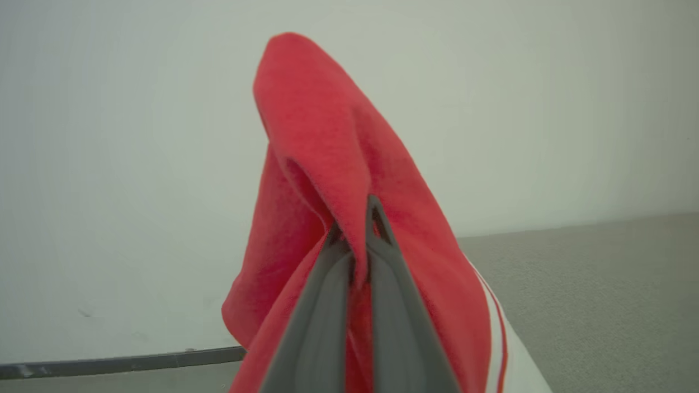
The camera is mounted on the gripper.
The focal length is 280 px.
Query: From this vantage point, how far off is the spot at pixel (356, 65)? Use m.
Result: ~0.459 m
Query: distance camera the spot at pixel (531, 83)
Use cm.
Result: ~51.2 cm
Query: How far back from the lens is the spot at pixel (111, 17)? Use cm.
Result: ~38.4 cm
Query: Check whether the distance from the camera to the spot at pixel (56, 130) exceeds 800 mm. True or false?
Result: false
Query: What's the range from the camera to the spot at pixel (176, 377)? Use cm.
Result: ~60.2 cm
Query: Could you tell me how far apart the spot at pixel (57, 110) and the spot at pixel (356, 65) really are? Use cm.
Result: ~49.3 cm
